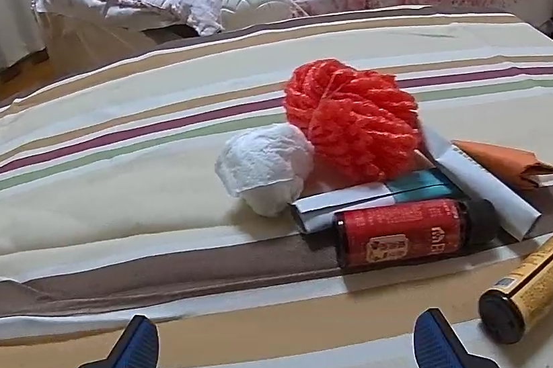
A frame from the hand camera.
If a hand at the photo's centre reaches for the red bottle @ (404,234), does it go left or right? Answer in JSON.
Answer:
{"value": "right"}
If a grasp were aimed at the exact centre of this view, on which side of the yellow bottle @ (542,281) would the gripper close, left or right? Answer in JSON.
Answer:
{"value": "left"}
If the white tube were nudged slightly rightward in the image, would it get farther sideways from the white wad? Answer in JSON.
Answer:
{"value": "yes"}
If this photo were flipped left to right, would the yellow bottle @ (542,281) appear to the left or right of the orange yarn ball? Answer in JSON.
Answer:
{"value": "left"}
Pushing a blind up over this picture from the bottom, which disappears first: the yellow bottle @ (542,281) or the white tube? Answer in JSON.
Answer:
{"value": "the yellow bottle"}
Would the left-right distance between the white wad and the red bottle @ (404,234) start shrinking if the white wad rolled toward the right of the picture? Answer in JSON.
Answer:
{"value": "yes"}
